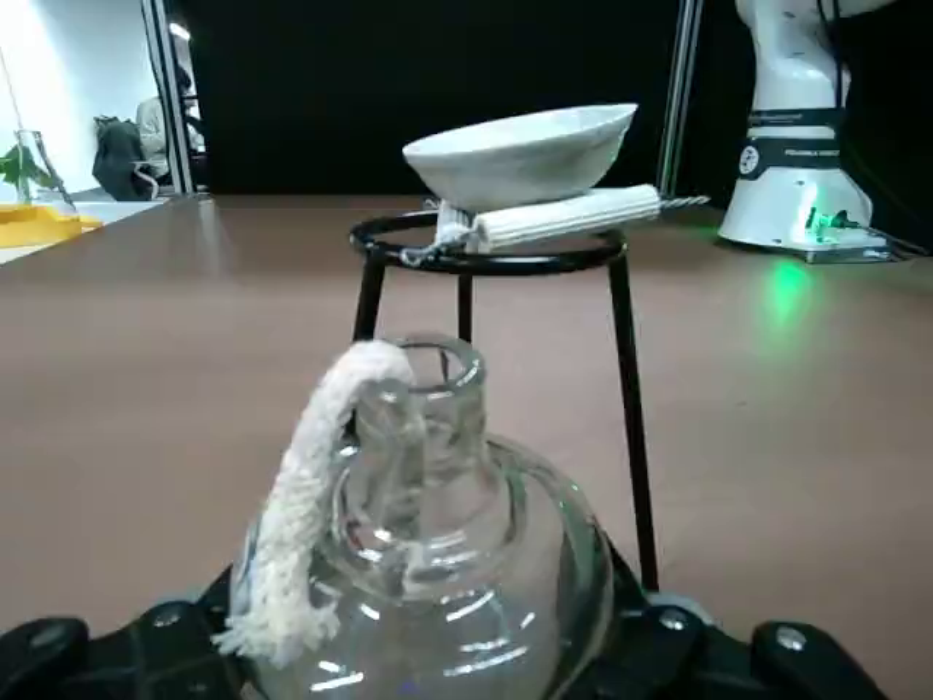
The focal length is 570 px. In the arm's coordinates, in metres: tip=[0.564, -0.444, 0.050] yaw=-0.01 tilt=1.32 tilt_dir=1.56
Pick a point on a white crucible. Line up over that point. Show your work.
White crucible: pixel (518, 145)
Going straight down, the gripper lands at: (439, 541)
Error right in the picture ≈ 0.020 m
Error up in the picture ≈ 0.021 m
Picture right, in the arm's axes = (cos(yaw), sin(yaw)) = (cos(-0.01), sin(-0.01)) = (1.000, -0.010)
Picture up, in the arm's axes = (-sin(yaw), cos(yaw)) = (0.010, 1.000)
Move = error right * picture right + error up * picture up = 0.020 * (1.000, -0.010) + 0.021 * (0.010, 1.000) = (0.020, 0.021) m
Goal = tip + move = (0.564, -0.444) + (0.020, 0.021) = (0.584, -0.423) m
Length of the move = sqrt(0.020^2 + 0.021^2) = 0.029 m
Lined up already (within 0.02 m)? 0.029 >= 0.02, so no
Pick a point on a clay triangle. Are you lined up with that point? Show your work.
Clay triangle: pixel (560, 219)
Going straight down, the gripper lands at: (439, 541)
Error right in the picture ≈ 0.032 m
Error up in the picture ≈ 0.026 m
Picture right, in the arm's axes = (cos(yaw), sin(yaw)) = (cos(-0.01), sin(-0.01)) = (1.000, -0.010)
Picture up, in the arm's axes = (-sin(yaw), cos(yaw)) = (0.010, 1.000)
Move = error right * picture right + error up * picture up = 0.032 * (1.000, -0.010) + 0.026 * (0.010, 1.000) = (0.032, 0.026) m
Goal = tip + move = (0.564, -0.444) + (0.032, 0.026) = (0.596, -0.418) m
Length of the move = sqrt(0.032^2 + 0.026^2) = 0.041 m
Lined up (within 0.02 m)? 0.041 >= 0.02, so no
